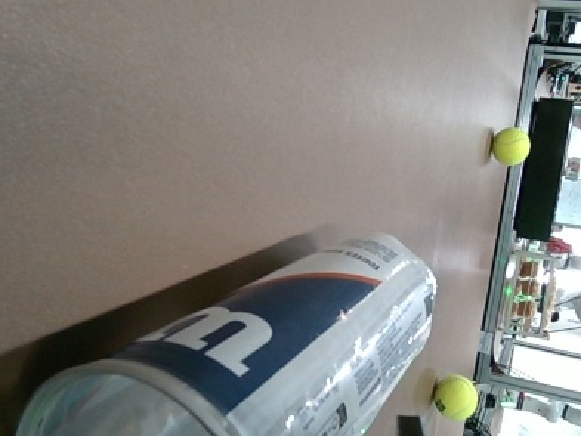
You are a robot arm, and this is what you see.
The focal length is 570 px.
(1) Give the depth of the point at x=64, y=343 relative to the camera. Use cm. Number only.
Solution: 17
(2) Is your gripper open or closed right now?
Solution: Can't tell from this view
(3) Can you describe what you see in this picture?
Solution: A clear plastic can with a blue, white and orange label lies on a plain surface, with two yellow-green tennis balls near the edge and a cluttered room beyond.
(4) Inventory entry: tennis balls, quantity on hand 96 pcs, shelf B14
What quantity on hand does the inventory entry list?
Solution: 96 pcs
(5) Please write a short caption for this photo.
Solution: A labelled plastic can and two tennis balls on a plain surface.
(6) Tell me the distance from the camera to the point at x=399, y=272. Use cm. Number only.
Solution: 26
